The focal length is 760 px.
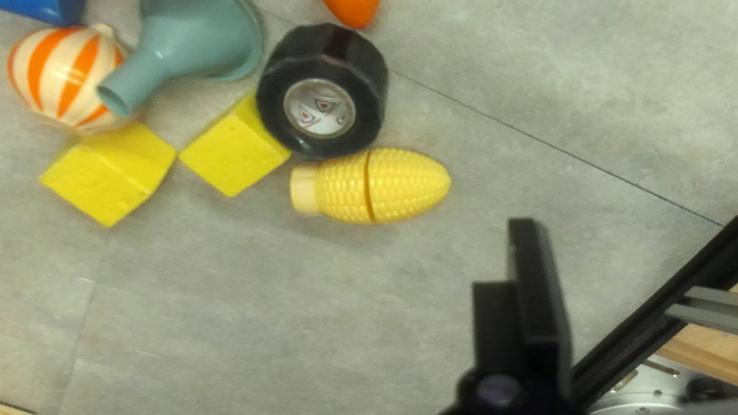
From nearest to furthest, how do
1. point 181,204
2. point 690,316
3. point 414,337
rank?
1. point 690,316
2. point 181,204
3. point 414,337

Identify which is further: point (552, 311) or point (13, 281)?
point (13, 281)

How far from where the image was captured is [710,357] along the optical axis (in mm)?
457

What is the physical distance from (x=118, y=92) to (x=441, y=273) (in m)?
0.209

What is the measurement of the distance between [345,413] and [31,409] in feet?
0.801

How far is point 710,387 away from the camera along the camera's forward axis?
1.567 ft

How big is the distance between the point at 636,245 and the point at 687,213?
36mm

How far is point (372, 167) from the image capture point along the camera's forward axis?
1.221 ft

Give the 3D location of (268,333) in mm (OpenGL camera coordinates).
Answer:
(-65, -84, -515)

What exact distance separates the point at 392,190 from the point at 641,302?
0.185 metres

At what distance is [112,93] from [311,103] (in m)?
0.081

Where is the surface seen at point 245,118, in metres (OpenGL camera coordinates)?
(-0.055, 0.040, -0.360)

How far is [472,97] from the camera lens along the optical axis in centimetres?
36.7

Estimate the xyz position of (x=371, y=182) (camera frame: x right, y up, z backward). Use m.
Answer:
(0.002, 0.012, -0.371)

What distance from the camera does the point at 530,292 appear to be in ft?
0.387

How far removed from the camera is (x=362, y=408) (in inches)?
22.16

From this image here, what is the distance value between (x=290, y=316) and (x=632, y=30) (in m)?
0.283

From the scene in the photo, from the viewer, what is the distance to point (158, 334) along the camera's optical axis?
53.3 cm

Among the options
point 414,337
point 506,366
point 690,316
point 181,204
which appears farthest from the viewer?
point 414,337

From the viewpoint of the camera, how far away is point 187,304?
1.658ft

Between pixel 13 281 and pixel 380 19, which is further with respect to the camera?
pixel 13 281

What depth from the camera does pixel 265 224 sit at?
0.447 meters

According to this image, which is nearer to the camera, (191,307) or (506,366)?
(506,366)
